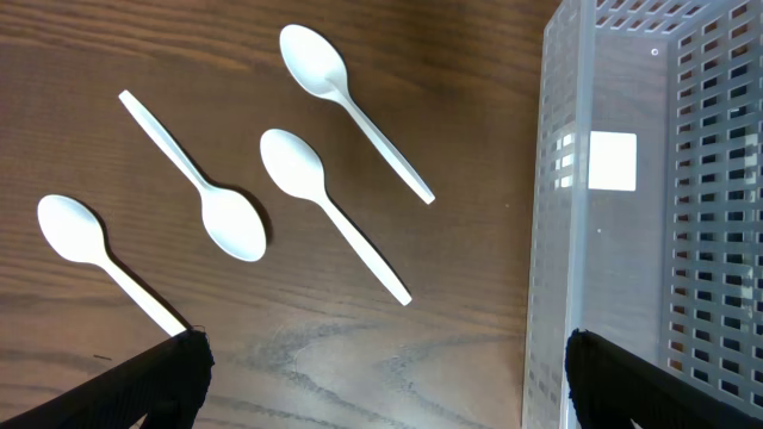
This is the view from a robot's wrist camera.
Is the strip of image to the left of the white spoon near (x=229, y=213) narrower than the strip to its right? Yes.
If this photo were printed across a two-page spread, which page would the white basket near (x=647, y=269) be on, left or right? Right.
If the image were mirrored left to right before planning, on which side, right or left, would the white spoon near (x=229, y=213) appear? Right.
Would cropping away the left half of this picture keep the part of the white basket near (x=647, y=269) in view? Yes.
